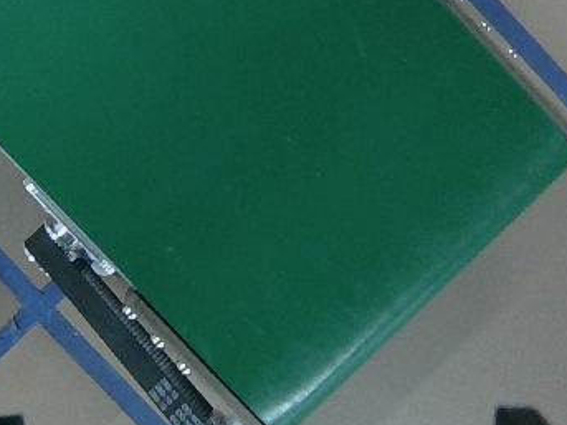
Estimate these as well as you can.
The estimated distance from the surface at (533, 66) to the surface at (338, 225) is 5 inches.
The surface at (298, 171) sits 11 inches from the camera.
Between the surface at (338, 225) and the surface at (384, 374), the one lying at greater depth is the surface at (384, 374).
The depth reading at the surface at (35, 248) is 12 inches.
